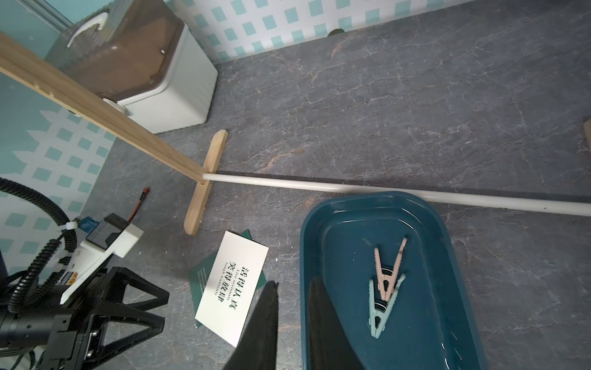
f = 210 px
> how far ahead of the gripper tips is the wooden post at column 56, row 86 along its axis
17.5cm
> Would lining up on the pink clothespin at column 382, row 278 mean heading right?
yes
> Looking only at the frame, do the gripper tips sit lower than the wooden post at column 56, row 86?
yes
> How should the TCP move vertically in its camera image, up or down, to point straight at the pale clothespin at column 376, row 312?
down
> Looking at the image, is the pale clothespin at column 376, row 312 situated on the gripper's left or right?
right
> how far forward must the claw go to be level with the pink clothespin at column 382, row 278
12.6cm
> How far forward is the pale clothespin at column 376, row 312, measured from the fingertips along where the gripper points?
10.2cm
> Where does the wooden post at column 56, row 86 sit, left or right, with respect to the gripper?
left
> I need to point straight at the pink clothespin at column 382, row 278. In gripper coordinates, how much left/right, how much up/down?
right by 11.4cm, then down by 14.0cm
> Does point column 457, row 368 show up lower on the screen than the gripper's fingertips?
yes
